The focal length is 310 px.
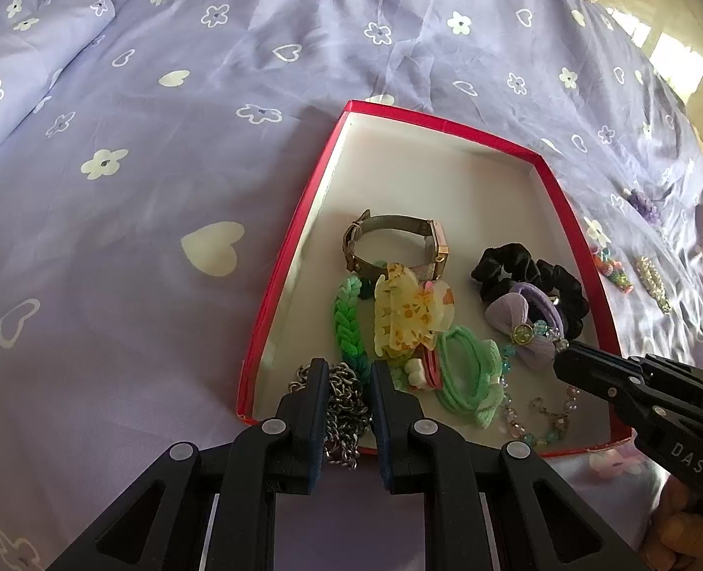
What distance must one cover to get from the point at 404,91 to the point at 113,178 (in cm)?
32.6

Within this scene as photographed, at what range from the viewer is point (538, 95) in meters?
0.385

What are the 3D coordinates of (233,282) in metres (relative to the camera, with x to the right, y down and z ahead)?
(-0.060, -0.002, 0.149)

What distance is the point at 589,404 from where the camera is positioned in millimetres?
139

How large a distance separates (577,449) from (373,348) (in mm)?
128

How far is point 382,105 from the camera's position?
10.27 inches

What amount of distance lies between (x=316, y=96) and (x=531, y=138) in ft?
0.908

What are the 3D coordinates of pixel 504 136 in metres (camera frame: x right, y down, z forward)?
(0.185, -0.181, 0.307)

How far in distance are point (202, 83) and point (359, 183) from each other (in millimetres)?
221

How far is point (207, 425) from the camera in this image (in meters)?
0.107

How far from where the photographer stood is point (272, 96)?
0.851ft

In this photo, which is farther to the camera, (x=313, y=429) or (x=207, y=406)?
(x=207, y=406)

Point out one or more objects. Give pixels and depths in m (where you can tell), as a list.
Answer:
- black scrunchie [537,273]: 0.170 m
- lilac flowered sheet [140,213]: 0.158 m
- silver chain [346,402]
- colourful beaded clip [611,268]: 0.220 m
- gold watch [393,248]: 0.191 m
- gold clip [654,275]

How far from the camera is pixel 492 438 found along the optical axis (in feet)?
0.415

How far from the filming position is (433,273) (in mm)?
165

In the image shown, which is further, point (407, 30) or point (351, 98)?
point (407, 30)

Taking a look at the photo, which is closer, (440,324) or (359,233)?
(440,324)

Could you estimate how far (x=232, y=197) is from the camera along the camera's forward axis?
0.180m
